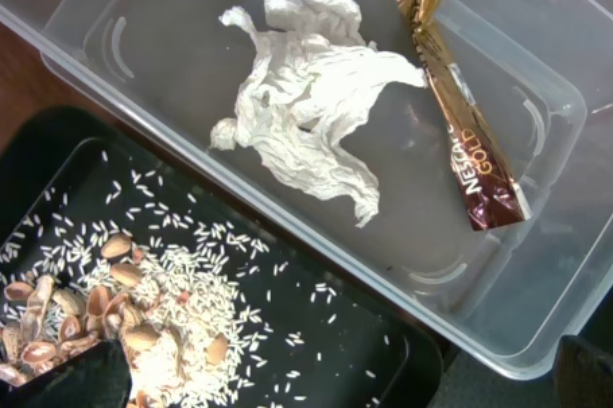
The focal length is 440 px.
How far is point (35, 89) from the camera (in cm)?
26.9
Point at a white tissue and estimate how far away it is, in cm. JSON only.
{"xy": [321, 76], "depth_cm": 24.3}
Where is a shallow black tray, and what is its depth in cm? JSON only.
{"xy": [51, 160], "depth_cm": 26.4}
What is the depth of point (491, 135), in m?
0.27
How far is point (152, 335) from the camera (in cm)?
26.0
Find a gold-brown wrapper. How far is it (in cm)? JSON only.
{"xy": [495, 201], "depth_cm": 27.1}
